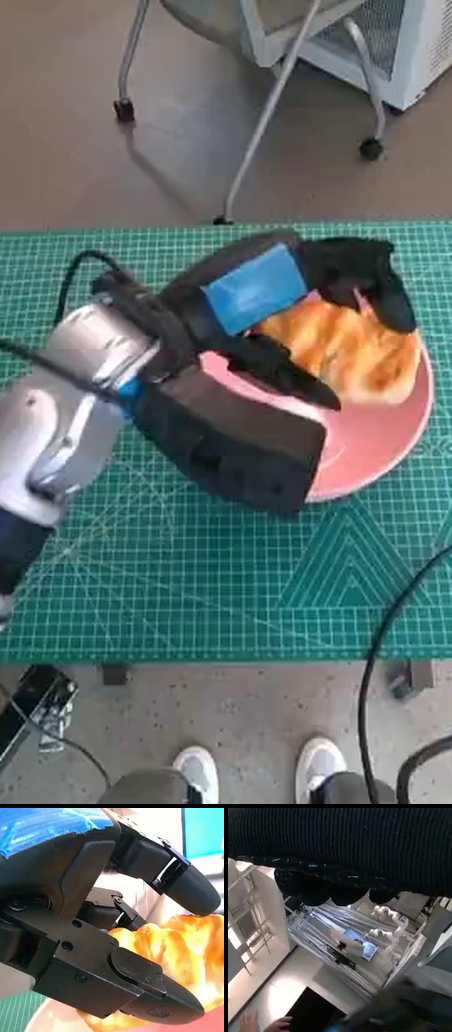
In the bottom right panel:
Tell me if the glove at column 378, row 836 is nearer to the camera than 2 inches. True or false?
False
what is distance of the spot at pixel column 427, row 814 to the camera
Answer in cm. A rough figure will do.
The spot at pixel column 427, row 814 sits about 7 centimetres away.
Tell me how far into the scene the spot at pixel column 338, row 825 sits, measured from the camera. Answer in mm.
Roughly 78 millimetres.
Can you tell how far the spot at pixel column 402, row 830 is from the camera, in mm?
73 millimetres.
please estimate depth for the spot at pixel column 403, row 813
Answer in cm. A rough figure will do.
Maybe 7 centimetres.
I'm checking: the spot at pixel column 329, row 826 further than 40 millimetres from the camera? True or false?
True
